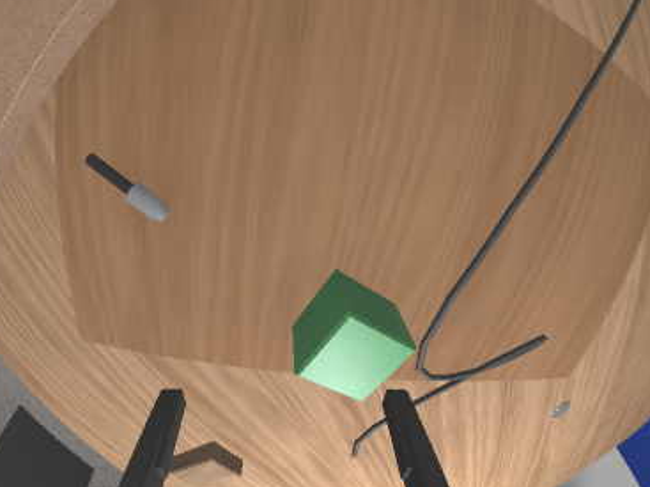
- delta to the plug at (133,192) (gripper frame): Left: 7.1 cm, up: 6.2 cm, forward: 6.4 cm
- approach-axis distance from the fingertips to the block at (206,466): 5.4 cm
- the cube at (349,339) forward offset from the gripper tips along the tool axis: 3.2 cm
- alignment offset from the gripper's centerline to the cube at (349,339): Right: 2.9 cm, up: 0.3 cm
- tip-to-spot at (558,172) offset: Right: 16.3 cm, up: 8.1 cm, forward: 7.7 cm
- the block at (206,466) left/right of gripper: Left
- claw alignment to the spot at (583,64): Right: 17.7 cm, up: 15.3 cm
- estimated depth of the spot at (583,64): 10.8 cm
